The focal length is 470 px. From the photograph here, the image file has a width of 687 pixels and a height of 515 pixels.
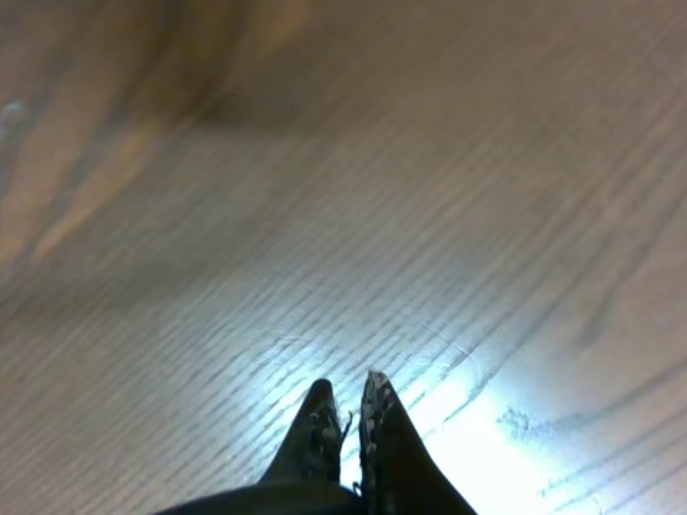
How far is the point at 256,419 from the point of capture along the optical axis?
199mm

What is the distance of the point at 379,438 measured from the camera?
71 millimetres

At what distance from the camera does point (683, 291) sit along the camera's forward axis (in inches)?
8.15

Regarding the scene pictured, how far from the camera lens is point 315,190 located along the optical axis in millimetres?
181

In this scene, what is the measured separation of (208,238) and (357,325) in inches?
2.76

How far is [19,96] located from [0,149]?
0.02 m

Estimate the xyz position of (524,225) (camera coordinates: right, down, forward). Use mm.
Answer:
(75, -13, 193)

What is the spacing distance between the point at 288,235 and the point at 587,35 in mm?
140

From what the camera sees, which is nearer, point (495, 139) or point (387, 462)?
point (387, 462)

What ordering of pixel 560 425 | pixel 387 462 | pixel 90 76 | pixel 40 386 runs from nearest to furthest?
pixel 387 462, pixel 90 76, pixel 40 386, pixel 560 425

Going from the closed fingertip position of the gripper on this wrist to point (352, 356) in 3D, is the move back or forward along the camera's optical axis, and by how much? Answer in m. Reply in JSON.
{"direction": "forward", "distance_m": 0.103}

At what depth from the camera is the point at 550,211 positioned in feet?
0.63

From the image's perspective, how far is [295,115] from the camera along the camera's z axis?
174 mm

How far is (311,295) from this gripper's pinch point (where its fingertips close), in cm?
9.8

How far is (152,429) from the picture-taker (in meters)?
0.20

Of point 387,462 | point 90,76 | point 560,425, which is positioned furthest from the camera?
point 560,425

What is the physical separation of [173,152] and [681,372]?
0.24 meters

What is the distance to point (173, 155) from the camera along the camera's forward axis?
173 millimetres

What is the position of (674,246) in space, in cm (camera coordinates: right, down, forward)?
(14.4, -0.5, 20.2)

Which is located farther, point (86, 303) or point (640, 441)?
point (640, 441)

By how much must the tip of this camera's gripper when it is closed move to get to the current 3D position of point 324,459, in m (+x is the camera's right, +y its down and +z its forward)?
(-0.001, -0.005, -0.028)

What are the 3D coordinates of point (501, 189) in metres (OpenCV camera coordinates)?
(0.064, -0.028, 0.189)

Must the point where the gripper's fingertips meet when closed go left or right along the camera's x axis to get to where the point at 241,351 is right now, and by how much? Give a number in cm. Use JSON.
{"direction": "left", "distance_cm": 4.1}

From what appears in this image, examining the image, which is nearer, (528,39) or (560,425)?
(528,39)

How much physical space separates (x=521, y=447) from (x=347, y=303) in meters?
0.11

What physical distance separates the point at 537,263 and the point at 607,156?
52 millimetres

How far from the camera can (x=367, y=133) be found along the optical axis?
178 mm
